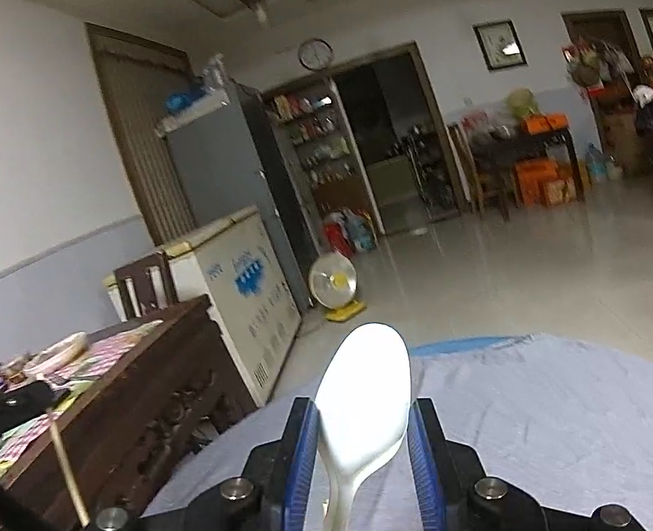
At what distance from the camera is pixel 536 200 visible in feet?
12.20

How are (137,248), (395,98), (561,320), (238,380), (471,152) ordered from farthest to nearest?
(395,98), (471,152), (137,248), (561,320), (238,380)

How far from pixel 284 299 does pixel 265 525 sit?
8.496 ft

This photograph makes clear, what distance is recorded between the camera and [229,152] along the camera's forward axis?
279.9 cm

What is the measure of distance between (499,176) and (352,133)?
1.73 metres

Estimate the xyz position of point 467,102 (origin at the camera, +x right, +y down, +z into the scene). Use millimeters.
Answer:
(1458, -1756, 4007)

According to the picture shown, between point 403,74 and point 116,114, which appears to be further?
point 403,74

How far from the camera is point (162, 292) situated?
139.3 centimetres

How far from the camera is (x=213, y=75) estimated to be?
8.829 ft

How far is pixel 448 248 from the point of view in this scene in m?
3.38

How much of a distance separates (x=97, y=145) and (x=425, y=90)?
329.6cm

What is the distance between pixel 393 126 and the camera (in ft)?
15.46

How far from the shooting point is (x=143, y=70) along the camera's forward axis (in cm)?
275.3

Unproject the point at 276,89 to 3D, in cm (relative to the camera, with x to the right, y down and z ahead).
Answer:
(-56.7, -191.5, 423.6)

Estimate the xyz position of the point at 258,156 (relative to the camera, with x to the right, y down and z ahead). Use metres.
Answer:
(-0.473, -0.751, 2.787)

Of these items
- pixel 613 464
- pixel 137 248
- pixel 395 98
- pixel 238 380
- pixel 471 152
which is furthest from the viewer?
pixel 395 98

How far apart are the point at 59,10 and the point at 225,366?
252.1cm

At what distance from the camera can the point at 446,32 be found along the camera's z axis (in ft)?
12.48

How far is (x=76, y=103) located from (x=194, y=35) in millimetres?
1924

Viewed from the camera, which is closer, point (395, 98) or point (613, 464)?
point (613, 464)

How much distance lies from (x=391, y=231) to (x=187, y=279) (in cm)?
319.7

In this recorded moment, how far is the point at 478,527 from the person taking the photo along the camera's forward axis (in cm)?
6.4

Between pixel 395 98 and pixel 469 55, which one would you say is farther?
pixel 395 98
